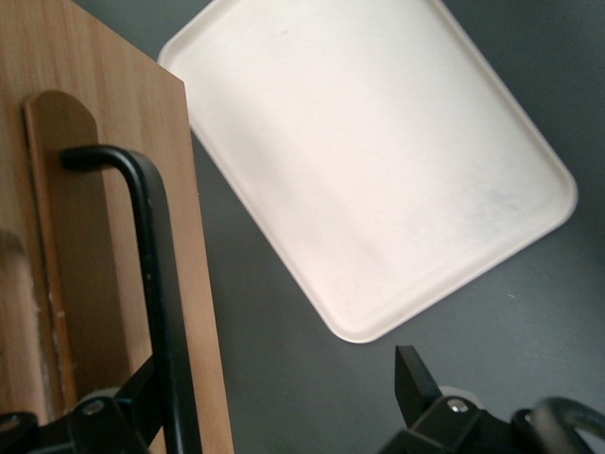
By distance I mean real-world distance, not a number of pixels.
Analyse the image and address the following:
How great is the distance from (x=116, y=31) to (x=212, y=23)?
11.7 centimetres

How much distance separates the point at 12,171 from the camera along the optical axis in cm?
11.9

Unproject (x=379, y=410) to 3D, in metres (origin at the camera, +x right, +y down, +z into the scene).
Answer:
(0.079, 0.199, 0.393)

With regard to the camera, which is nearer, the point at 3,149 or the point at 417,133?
the point at 3,149

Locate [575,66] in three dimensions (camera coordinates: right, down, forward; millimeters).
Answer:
(252, -151, 339)

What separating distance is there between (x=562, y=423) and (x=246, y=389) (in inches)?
15.01

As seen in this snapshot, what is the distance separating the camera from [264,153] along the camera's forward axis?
15.56 inches

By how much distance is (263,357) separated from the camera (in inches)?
16.20

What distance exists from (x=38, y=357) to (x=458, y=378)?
14.77 inches

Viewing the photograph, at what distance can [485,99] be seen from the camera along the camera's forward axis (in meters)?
0.355

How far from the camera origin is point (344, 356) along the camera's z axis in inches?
15.57

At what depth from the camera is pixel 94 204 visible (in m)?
0.144

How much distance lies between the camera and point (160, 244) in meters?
0.125

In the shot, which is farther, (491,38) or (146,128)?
(491,38)

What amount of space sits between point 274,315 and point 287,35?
0.991 feet

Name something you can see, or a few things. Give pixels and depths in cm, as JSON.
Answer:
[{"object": "handle", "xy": [155, 283], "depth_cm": 12.1}]

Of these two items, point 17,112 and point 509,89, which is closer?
point 17,112

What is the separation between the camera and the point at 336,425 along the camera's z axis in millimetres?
402
